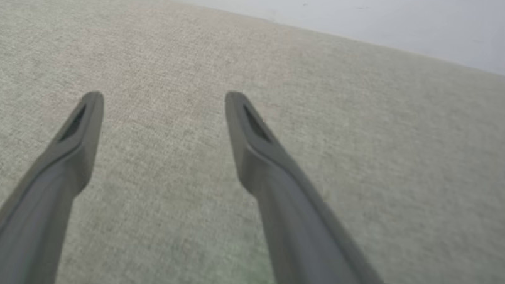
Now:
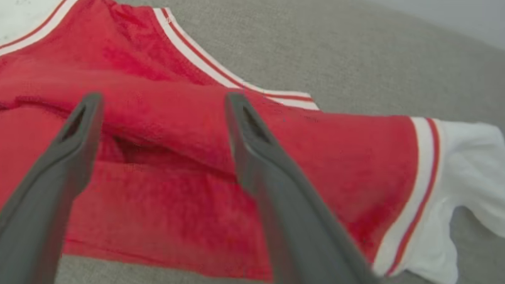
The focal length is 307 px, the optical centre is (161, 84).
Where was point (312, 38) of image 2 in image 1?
[431, 100]
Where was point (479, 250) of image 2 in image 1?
out of view
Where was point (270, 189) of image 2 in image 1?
on the gripper
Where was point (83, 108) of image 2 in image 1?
on the gripper
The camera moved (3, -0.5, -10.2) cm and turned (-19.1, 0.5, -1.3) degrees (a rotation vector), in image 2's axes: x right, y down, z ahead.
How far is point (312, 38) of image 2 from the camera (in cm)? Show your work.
Same point in image 1: (431, 100)
Lens distortion: too large to triangulate
Depth by eye ≈ 28.8 cm
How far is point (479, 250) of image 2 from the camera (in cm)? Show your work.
Same point in image 1: out of view, so can't triangulate
Depth by eye ≈ 19.1 cm
